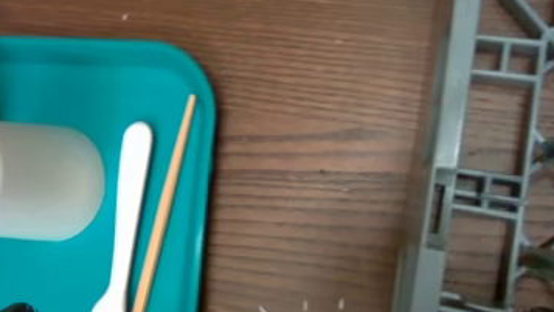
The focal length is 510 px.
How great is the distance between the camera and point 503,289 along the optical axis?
0.860 ft

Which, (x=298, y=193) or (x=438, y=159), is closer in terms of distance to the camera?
(x=438, y=159)

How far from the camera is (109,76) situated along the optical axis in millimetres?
328

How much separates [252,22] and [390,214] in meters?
0.144

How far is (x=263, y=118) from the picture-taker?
1.000 ft

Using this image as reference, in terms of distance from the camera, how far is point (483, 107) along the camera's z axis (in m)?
0.273

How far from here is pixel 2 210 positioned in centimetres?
25.4

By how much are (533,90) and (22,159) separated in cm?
26.7

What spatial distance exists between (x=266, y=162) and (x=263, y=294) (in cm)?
7.7

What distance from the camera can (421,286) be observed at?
179 millimetres

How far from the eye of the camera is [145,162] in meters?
0.307

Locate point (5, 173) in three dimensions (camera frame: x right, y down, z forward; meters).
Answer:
(-0.135, 0.008, 0.250)

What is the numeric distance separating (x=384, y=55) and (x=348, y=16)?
32 millimetres

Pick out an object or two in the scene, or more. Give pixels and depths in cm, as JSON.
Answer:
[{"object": "fork", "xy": [117, 258], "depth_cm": 30.7}]

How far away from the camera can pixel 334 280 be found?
0.935ft

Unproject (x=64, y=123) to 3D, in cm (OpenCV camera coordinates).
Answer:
(-14.1, -2.2, 33.3)

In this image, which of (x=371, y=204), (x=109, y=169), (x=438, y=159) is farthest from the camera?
(x=109, y=169)

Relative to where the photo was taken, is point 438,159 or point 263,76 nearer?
point 438,159
